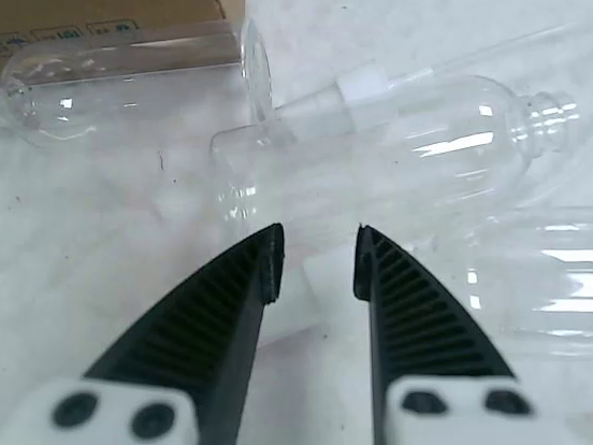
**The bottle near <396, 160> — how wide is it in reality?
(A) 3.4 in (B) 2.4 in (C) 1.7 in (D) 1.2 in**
B

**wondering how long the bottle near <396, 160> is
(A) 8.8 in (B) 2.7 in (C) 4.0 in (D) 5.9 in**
D

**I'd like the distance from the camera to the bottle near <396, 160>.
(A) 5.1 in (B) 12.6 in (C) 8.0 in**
C

